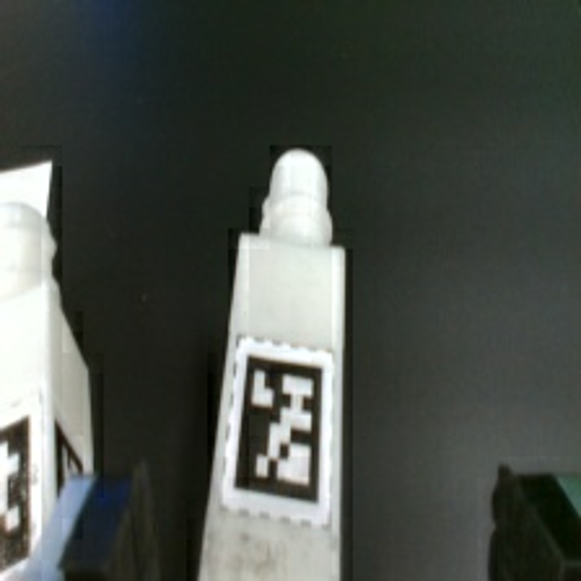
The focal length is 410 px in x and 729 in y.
Input: How far away from the viewer does the surface at [548, 110] sit?
1: 29.4 centimeters 2: 11.6 centimeters 3: 46.8 centimeters 4: 18.4 centimeters
Output: 4
Input: Would you say the surface at [32, 465] is behind the surface at [540, 172], depth-wise, from the camera's view?
1: No 2: Yes
Output: 1
Input: which one is more distant the surface at [545, 382] or the surface at [359, 94]
1: the surface at [359, 94] 2: the surface at [545, 382]
Output: 1
